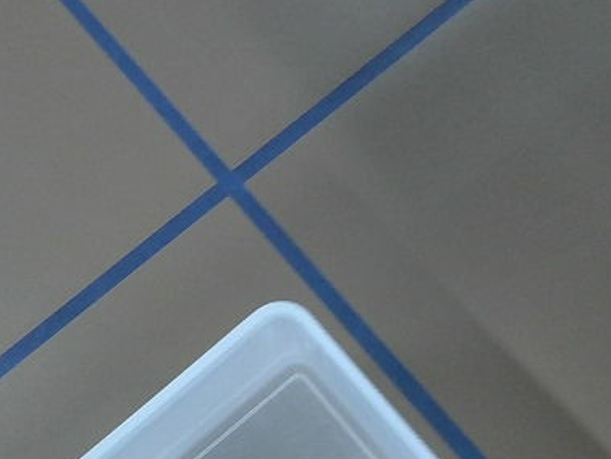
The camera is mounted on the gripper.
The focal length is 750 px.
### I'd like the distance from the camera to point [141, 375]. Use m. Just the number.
0.377

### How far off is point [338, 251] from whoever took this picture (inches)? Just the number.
15.4

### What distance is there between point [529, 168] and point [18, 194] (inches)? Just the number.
10.8

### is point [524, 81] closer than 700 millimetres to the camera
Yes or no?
Yes

